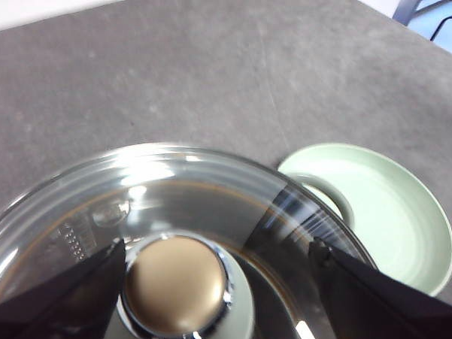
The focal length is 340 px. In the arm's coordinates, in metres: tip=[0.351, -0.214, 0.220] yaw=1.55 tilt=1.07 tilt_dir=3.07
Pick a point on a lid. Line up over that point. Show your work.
Lid: at (235, 225)
Going straight down, the gripper lands at: (216, 258)
Gap right in the picture ~ 0.022 m
Gap up in the picture ~ 0.070 m
Picture right, in the arm's axes = (cos(yaw), sin(yaw)) = (cos(1.55), sin(1.55)) = (0.021, 1.000)
Picture up, in the arm's axes = (-sin(yaw), cos(yaw)) = (-1.000, 0.021)
Move = gap right * picture right + gap up * picture up = 0.022 * (0.021, 1.000) + 0.070 * (-1.000, 0.021) = (-0.070, 0.023) m
Target = tip + move = (0.351, -0.214) + (-0.070, 0.023) = (0.281, -0.191) m
Length of the move = sqrt((-0.070)**2 + 0.023**2) = 0.074 m
Lined up before moving (within 0.02 m)? 0.074 >= 0.02, so no
